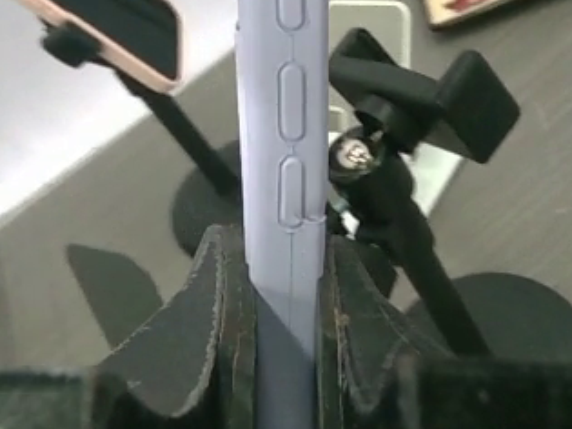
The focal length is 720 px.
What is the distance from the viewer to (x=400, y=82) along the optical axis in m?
0.234

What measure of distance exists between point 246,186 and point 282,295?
0.018 m

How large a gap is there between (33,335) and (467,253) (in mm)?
339

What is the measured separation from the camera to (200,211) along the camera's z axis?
1.725 ft

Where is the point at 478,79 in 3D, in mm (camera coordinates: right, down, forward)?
(62, -43, 225)

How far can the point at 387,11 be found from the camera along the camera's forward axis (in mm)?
393

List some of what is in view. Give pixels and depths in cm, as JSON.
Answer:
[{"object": "lavender phone", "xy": [280, 71], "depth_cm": 9.9}, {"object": "empty black clamp stand", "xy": [440, 108], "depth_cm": 22.3}]

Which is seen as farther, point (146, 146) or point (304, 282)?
point (146, 146)

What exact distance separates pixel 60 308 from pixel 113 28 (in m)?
0.256

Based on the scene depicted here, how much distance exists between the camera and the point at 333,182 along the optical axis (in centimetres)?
25.0

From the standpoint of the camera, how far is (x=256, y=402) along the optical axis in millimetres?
116

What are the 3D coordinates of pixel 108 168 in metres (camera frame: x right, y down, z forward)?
(-0.163, -0.043, 0.656)

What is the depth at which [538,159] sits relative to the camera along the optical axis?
1.421 ft

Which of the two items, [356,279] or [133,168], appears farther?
[133,168]

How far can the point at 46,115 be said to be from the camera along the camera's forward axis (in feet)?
2.271

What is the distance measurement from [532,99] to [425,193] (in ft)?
0.326

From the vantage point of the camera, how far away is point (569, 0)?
505 millimetres

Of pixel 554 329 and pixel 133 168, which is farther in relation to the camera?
pixel 133 168
